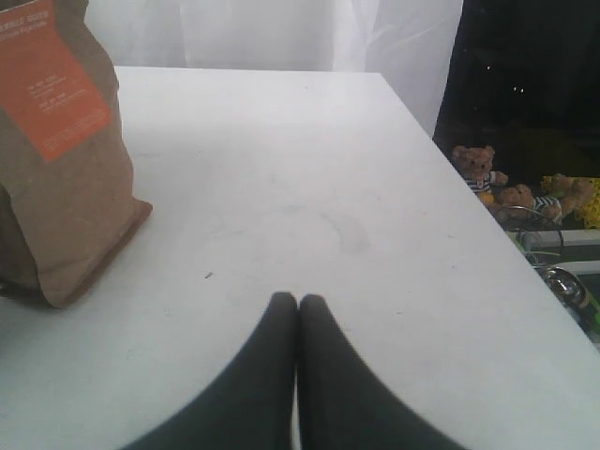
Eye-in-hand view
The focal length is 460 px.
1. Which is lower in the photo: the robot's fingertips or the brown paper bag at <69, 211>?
the robot's fingertips
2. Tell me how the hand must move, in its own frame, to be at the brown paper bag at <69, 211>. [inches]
left: 5.8 inches, then down: 1.5 inches, then forward: 7.2 inches
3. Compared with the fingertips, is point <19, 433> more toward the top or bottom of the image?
bottom
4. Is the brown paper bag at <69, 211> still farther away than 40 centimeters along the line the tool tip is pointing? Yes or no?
no
